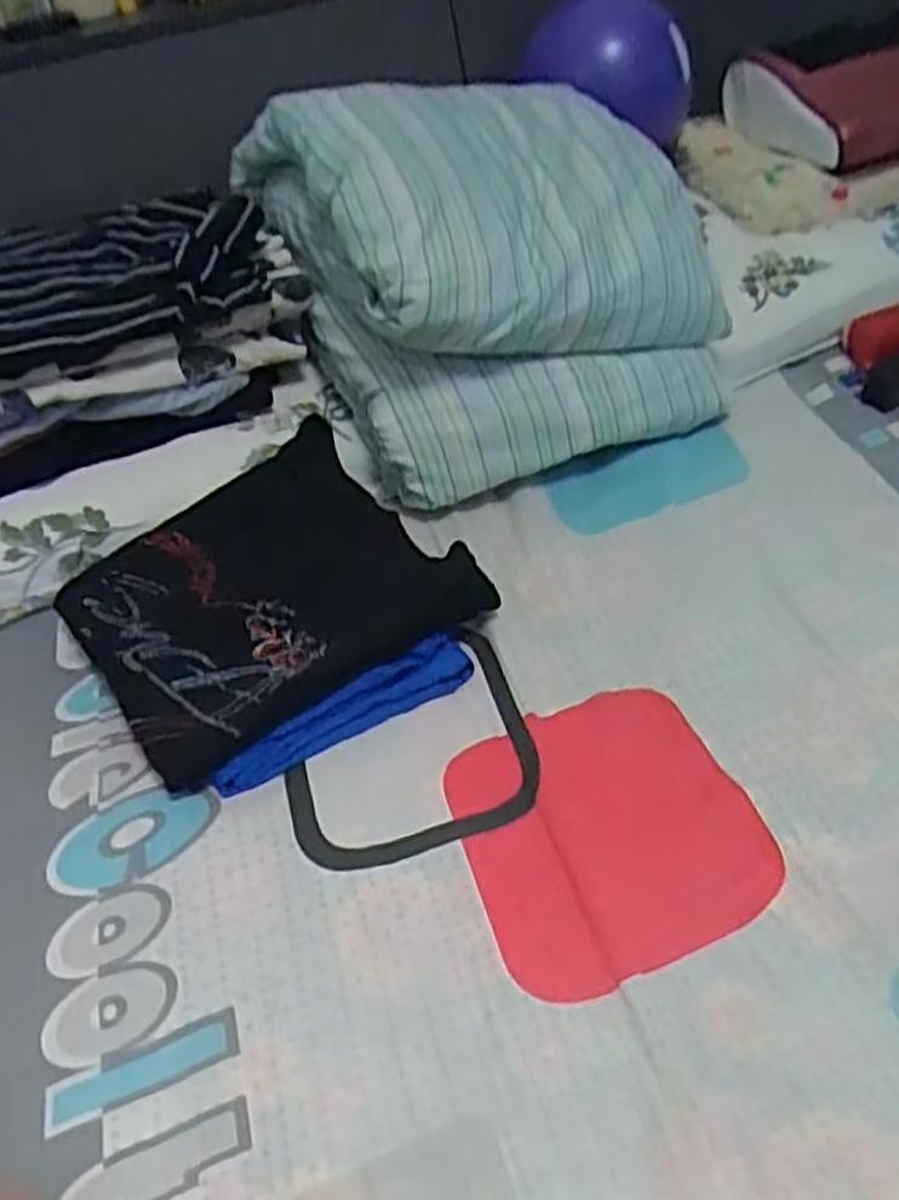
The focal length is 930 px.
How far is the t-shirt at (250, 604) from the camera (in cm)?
74.7
